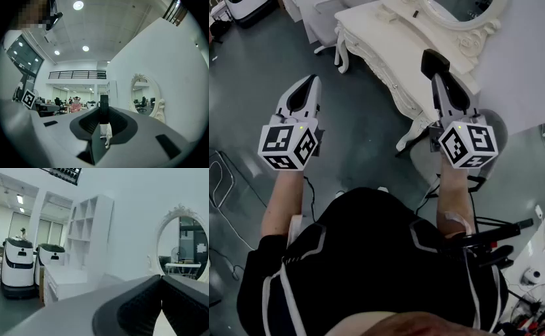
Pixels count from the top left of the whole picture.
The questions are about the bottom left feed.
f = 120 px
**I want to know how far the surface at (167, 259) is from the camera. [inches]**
Approx. 37.2 in

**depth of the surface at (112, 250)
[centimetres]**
Approx. 161.3 cm

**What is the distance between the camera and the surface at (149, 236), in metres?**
Approx. 1.123 m

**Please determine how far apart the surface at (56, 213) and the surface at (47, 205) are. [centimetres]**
Approx. 107.3 cm

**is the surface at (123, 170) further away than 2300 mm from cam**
No

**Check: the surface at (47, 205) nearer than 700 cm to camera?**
Yes

